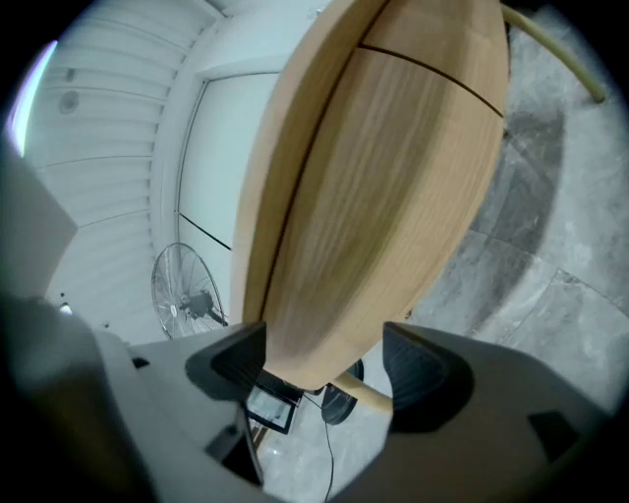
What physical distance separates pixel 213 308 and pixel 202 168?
1469 millimetres

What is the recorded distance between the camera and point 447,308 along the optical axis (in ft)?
1.204

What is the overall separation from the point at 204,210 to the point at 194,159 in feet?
2.098

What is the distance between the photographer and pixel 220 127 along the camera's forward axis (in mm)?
1059

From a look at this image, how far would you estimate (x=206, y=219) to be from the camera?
143.3 centimetres

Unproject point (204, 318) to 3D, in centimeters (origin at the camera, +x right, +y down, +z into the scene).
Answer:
(-70.0, 42.0, 73.3)

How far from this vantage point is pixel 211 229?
1451mm

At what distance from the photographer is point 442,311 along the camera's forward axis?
0.382 meters

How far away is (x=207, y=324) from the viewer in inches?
28.72

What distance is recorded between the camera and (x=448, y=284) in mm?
412

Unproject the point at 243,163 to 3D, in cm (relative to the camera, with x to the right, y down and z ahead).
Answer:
(-66.8, -76.1, 111.7)

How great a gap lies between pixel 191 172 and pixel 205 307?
5.274ft

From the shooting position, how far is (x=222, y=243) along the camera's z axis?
1.461m

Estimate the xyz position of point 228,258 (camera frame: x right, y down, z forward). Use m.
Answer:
(-1.005, 0.096, 1.498)

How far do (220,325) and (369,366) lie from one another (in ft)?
2.796

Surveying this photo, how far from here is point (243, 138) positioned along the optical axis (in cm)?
104.3
